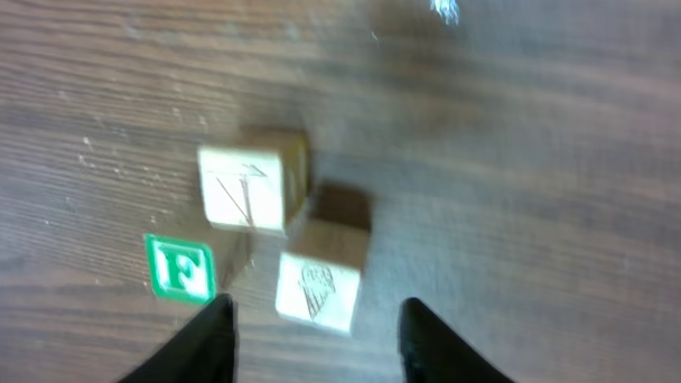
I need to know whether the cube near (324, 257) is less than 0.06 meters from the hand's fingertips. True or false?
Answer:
True
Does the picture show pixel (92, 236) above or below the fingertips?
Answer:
Above
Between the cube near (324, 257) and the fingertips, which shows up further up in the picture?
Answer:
The cube near (324, 257)
